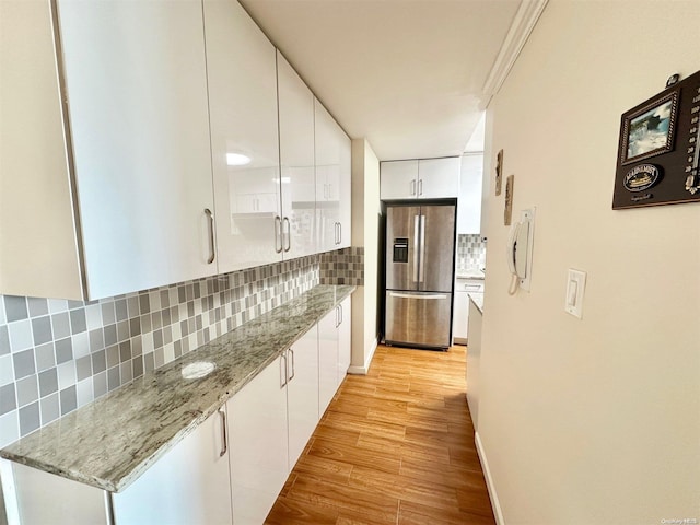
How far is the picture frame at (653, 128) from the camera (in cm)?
53.7
